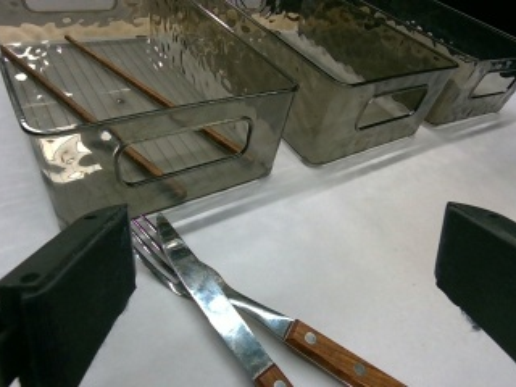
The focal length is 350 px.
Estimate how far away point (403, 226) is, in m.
0.263
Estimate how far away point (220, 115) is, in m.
0.197
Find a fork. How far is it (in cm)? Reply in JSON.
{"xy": [313, 345], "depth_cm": 17.1}
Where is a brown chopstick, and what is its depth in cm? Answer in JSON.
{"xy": [142, 162], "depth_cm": 24.6}
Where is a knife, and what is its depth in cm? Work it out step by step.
Pixel: (197, 274)
Opposite edges: (204, 313), (226, 299)
Size in pixels = √((226 - 204)² + (313 - 299)²) = 26 px
Actual size ≈ 1.3 cm
Distance = focal length · actual size / size in pixels = 350 · 1.3 / 26 = 17.5 cm
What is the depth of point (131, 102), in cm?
30.7
